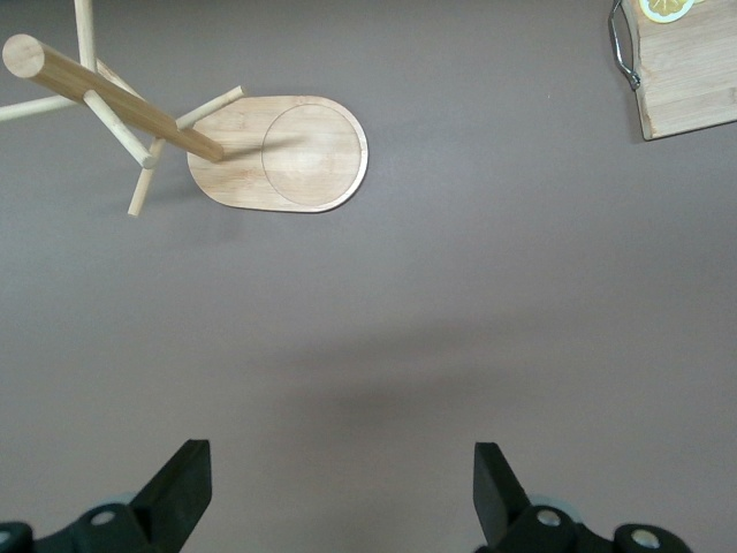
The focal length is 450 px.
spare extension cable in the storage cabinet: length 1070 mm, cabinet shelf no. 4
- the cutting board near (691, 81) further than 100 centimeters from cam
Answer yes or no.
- no
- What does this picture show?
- A gripper's view of a grey surface with a wooden peg stand and part of a wooden board with a lemon slice on it.
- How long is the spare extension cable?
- The spare extension cable is 1070 mm long.
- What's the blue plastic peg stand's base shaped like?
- It's light wood, not blue plastic; the base is a rounded oblong.
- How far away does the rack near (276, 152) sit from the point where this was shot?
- around 53.0 centimeters
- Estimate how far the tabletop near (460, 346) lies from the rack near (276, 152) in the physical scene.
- around 32.3 centimeters
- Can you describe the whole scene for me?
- A wooden stand with several pegs on a rounded base sits at the upper left of a plain grey surface. At the top right, part of a wooden board with a metal handle is in view, with a lemon slice on it. Two black gripper fingers reach in from the bottom edge, and the middle of the surface is empty apart from soft shadows.
